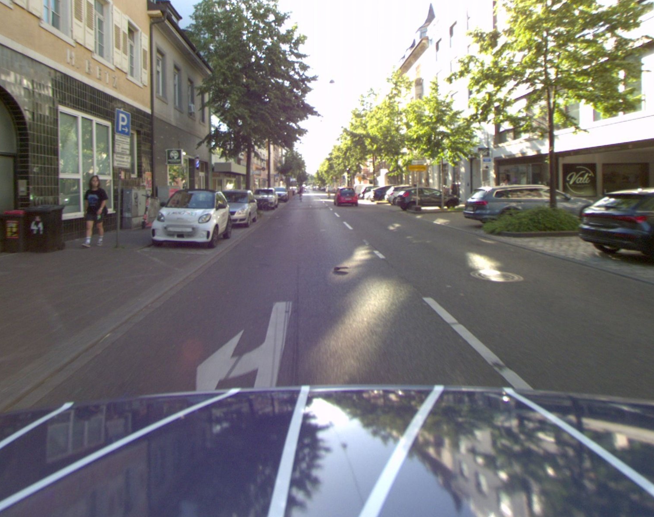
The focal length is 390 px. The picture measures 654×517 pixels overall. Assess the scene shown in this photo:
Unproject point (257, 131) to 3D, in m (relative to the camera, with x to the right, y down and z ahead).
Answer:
(-3.58, -6.41, 19.10)

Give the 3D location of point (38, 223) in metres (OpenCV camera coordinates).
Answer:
(-6.34, -0.77, 8.29)

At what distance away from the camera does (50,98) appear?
355 inches

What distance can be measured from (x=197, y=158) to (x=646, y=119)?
20.6m

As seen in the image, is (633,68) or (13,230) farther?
(633,68)

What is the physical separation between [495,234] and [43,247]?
40.0 ft

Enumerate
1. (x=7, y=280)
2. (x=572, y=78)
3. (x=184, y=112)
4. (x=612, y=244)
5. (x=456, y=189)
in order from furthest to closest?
(x=456, y=189) > (x=184, y=112) > (x=572, y=78) > (x=612, y=244) > (x=7, y=280)

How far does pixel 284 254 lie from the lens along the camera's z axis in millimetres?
9898

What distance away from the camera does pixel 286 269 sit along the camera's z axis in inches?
326

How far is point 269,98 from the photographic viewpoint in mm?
17567

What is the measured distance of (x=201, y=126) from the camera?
74.8 feet

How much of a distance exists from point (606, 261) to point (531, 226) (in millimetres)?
3506

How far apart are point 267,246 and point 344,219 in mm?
8683

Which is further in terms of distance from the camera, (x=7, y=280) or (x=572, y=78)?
(x=572, y=78)

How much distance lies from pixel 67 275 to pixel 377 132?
26.5 metres

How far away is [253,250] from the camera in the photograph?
1085cm

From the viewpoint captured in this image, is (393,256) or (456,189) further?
(456,189)

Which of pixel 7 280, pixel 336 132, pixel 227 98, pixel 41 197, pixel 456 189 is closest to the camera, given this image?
pixel 7 280

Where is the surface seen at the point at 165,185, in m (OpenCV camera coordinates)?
(-7.39, -3.28, 17.17)

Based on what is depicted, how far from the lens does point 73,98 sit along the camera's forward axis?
994 centimetres

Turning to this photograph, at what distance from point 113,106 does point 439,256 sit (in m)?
11.2

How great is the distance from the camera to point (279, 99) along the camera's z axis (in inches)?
728

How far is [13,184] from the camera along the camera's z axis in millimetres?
8467
